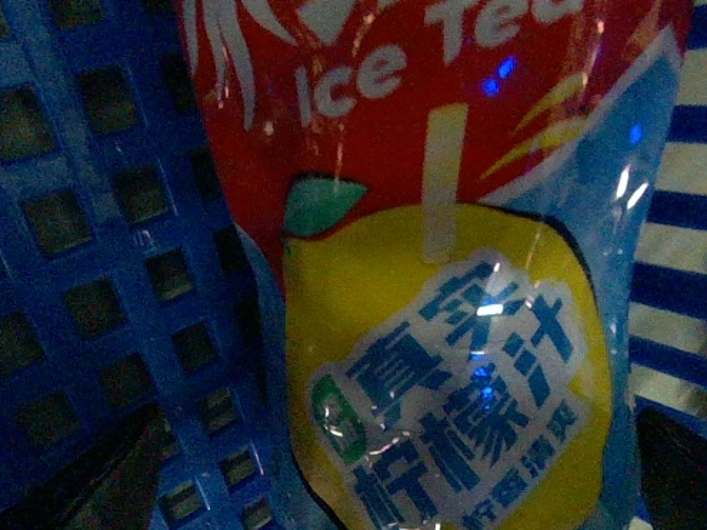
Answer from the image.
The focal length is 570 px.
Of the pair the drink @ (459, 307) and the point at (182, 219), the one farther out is the point at (182, 219).
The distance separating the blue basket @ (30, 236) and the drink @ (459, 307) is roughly 6.3 cm.
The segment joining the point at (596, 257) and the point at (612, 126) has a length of 1.6 cm.
